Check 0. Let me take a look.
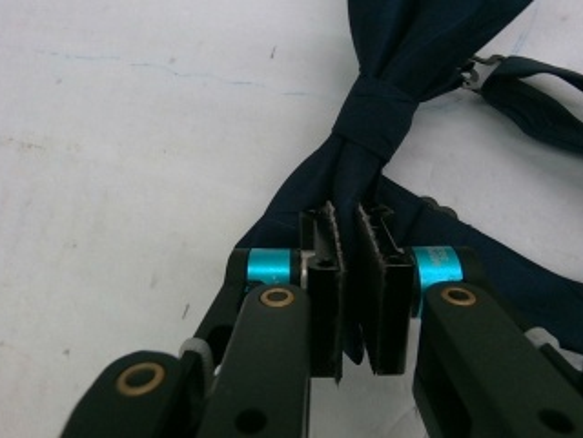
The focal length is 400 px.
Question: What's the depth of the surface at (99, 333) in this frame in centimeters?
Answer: ~13.0 cm.

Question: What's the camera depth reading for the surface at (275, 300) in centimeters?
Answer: ~7.2 cm.

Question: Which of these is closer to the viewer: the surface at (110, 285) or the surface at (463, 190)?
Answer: The surface at (463, 190).

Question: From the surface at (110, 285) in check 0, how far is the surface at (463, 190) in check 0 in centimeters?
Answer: ~11.5 cm.

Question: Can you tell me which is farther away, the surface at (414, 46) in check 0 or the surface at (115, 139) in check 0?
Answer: The surface at (115, 139) in check 0.

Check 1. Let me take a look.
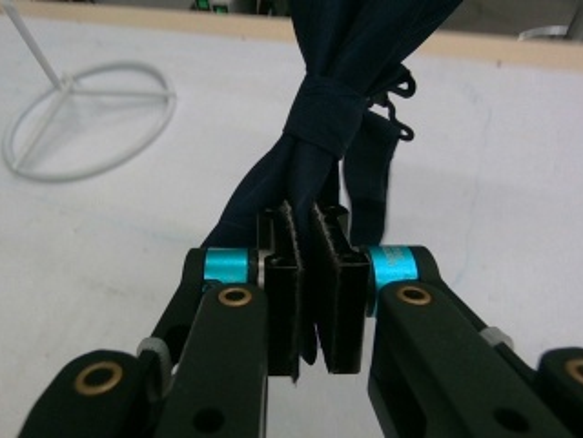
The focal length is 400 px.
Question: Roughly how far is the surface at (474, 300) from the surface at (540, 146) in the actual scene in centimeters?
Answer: ~11.2 cm.

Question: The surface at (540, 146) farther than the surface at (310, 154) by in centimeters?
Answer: ~15.4 cm.

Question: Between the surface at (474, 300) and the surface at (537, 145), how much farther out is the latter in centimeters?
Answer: ~5.4 cm.

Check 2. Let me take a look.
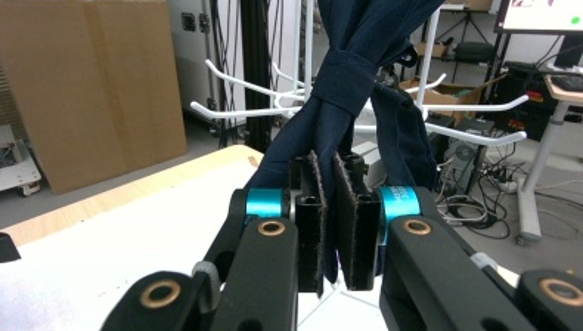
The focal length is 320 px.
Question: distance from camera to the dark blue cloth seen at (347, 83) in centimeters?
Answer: ~9.0 cm.

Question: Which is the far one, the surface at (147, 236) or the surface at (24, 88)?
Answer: The surface at (24, 88).

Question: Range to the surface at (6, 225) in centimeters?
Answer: ~148.6 cm.

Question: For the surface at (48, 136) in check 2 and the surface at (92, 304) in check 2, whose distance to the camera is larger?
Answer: The surface at (48, 136) in check 2.

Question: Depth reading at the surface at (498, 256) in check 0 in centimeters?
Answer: ~9.6 cm.

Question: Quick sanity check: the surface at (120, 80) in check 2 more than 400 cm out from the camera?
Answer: No.

